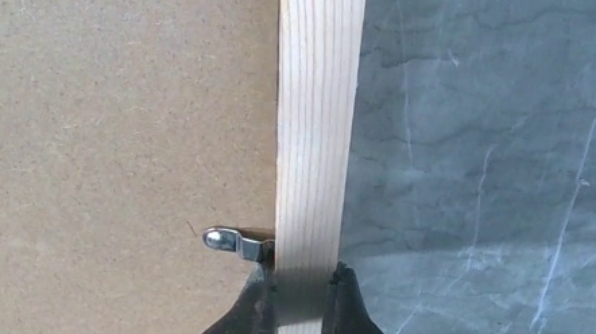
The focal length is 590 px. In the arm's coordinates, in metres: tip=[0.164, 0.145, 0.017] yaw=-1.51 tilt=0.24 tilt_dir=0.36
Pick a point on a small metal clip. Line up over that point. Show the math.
Small metal clip: at (246, 241)
Where the gripper would land: (312, 246)
Error right in the image ≈ -0.018 m
Error up in the image ≈ 0.001 m
Image right, in the arm's axes = (cos(yaw), sin(yaw)) = (cos(-1.51), sin(-1.51)) = (0.061, -0.998)
Image up, in the arm's axes = (-sin(yaw), cos(yaw)) = (0.998, 0.061)
Move = error right × image right + error up × image up = -0.018 × (0.061, -0.998) + 0.001 × (0.998, 0.061) = (0.000, 0.018) m
New position = tip + move = (0.164, 0.145) + (0.000, 0.018) = (0.164, 0.163) m
Distance to move = √(0.000² + 0.018²) = 0.018 m
Lined up to begin with (within 0.02 m)? 0.018 < 0.02, so yes
